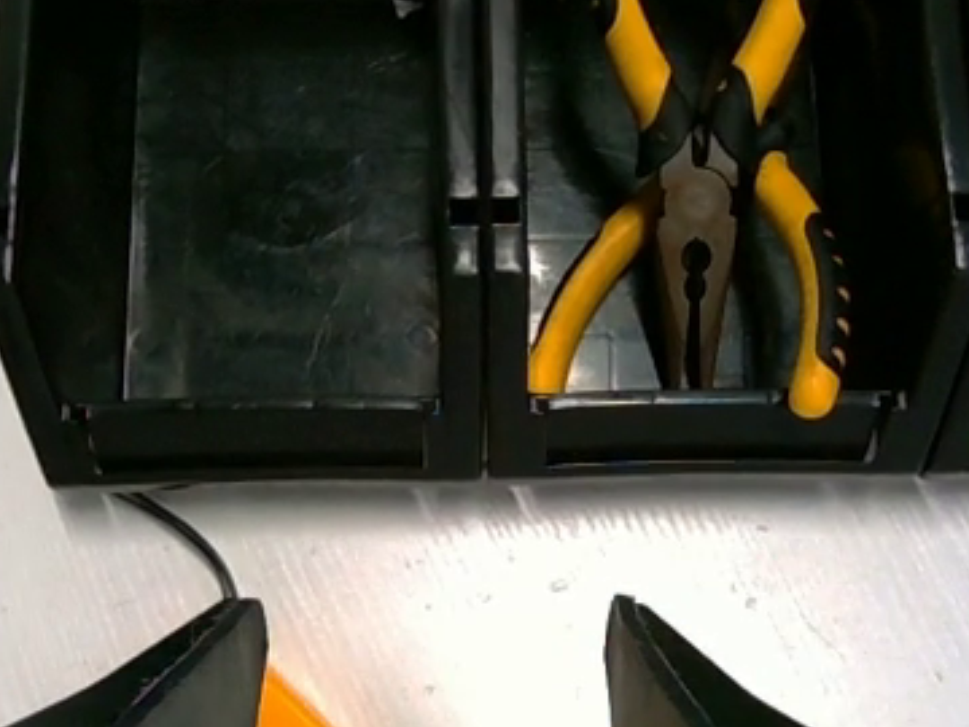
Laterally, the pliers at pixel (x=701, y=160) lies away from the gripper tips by 0.067m right.
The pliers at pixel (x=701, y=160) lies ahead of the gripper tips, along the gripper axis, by 0.176m.
